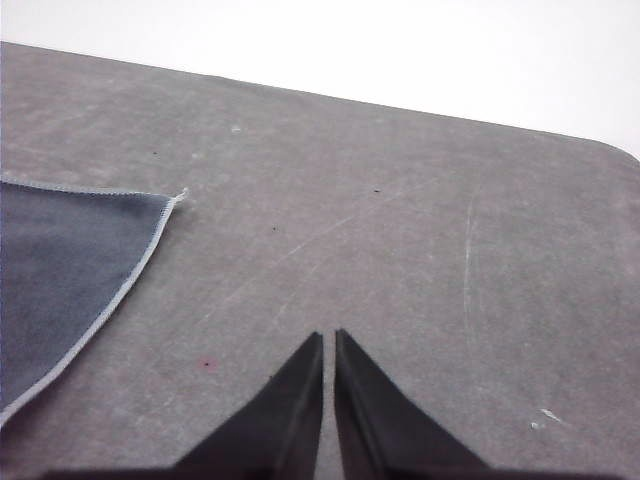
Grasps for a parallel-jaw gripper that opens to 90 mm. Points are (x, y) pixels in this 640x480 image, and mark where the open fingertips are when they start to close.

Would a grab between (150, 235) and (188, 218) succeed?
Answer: No

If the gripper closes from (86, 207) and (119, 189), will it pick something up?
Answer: Yes

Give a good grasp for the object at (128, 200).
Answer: [[94, 214], [140, 188]]

